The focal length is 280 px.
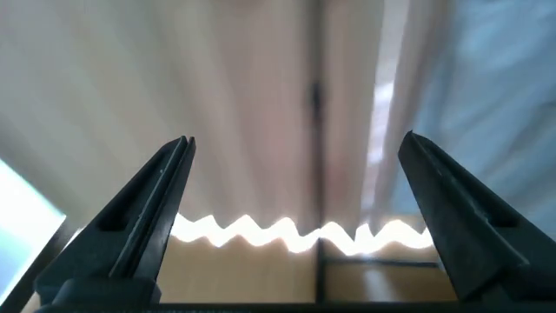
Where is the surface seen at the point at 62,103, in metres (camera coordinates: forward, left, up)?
(0.835, 0.630, 0.157)

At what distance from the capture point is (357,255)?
1.09m

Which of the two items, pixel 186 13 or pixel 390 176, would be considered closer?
pixel 186 13

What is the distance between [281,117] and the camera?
2.410 ft

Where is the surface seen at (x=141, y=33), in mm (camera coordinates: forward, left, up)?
(618, 294, 268)

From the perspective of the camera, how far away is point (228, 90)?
27.42 inches

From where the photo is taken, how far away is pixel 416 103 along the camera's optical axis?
61.5cm

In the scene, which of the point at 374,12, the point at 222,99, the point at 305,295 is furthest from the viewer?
the point at 305,295

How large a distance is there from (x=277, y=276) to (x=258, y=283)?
0.08 meters

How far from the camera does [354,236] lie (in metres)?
1.10

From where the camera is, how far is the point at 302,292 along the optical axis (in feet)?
3.50

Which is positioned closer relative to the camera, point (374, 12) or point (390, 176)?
point (374, 12)

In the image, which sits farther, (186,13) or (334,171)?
(334,171)

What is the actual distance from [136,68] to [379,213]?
2.761ft

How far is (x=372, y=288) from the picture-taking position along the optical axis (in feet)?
3.33

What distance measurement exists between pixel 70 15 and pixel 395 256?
1203mm

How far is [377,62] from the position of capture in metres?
0.58

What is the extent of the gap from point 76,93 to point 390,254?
3.806ft

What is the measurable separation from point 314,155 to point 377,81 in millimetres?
283

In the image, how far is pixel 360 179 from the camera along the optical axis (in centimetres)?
85.6

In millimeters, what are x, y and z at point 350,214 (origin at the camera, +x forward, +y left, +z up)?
(1001, -263, -205)

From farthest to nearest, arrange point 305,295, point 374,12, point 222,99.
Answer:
1. point 305,295
2. point 222,99
3. point 374,12

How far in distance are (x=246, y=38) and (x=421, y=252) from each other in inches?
38.41
